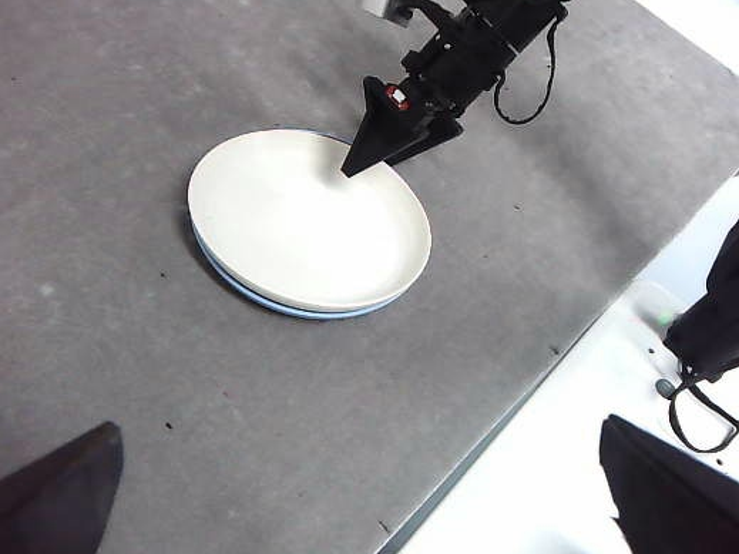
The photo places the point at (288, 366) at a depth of 479 millimeters.
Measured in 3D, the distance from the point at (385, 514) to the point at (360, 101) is 421 millimeters.
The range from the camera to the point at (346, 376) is 488 millimeters.
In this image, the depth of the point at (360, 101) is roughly 678 millimeters.
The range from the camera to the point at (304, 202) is 564 millimeters.
